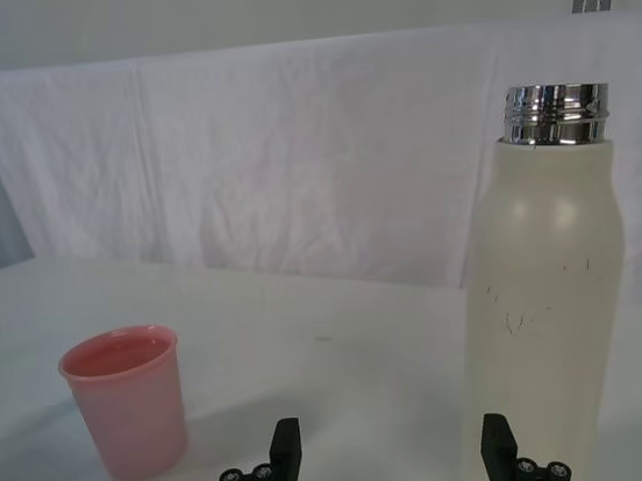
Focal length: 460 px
**Would a 6 cm slot accommodate the cup lid widthwise? Write 1 for yes and 0 for no.**
1

**how big is the cup lid lengthwise
Give it in cm. Round it.**
4

**Checking: how far is the thermos from my camera right now in cm? Round it.**
20

